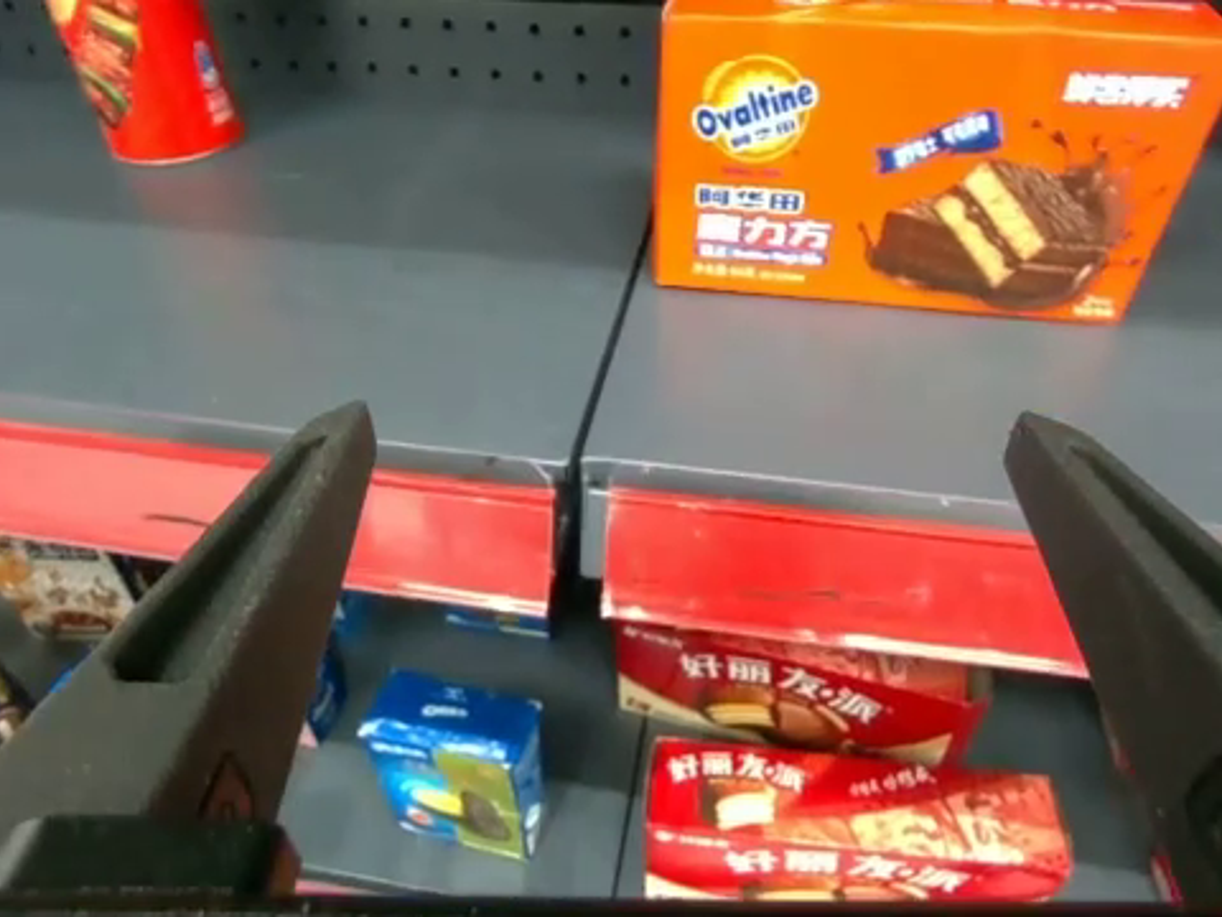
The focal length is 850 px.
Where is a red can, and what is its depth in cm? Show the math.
Position in the image: (141, 47)
Endpoints: (84, 92), (214, 50)
Size in pixels = sqrt((214 - 84)^2 + (92 - 50)^2) = 137 px
Actual size ≈ 6.2 cm
Distance from the camera = focal length * actual size / size in pixels = 850 * 6.2 / 137 = 38.5 cm
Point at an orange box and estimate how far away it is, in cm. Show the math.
Position in the image: (927, 151)
Endpoints: (658, 160), (1195, 160)
Size in pixels = 1195 - 658 = 537 px
Actual size ≈ 17.8 cm
Distance from the camera = focal length * actual size / size in pixels = 850 * 17.8 / 537 = 28.2 cm
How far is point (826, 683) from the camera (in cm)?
54.0
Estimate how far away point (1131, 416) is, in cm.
28.1
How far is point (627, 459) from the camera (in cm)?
26.2
